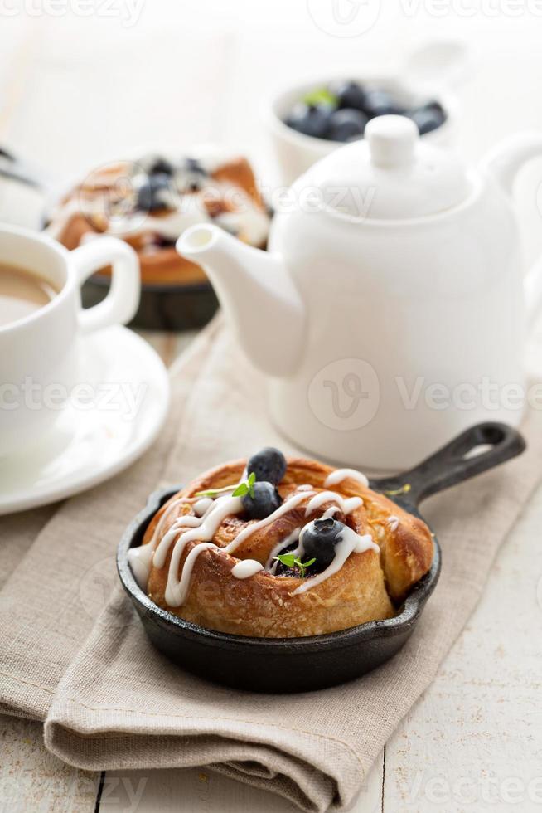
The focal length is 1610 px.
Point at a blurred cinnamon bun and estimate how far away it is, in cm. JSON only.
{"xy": [162, 208], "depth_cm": 73.2}
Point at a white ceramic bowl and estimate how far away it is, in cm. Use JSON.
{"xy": [316, 149], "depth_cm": 73.7}
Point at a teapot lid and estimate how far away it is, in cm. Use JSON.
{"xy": [390, 175], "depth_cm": 59.9}
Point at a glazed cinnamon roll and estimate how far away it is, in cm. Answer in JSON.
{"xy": [281, 550], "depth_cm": 53.0}
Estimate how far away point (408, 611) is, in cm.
52.8
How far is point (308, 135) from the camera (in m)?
0.753
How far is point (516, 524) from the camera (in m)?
0.608
